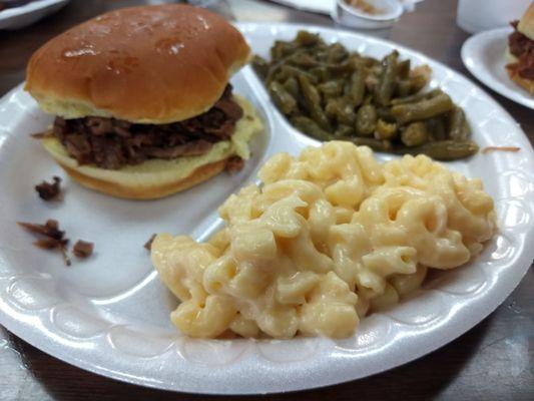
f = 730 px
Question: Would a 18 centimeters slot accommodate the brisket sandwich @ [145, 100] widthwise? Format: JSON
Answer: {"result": true}

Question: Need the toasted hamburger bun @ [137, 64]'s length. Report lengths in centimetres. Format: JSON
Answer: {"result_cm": 10.1}

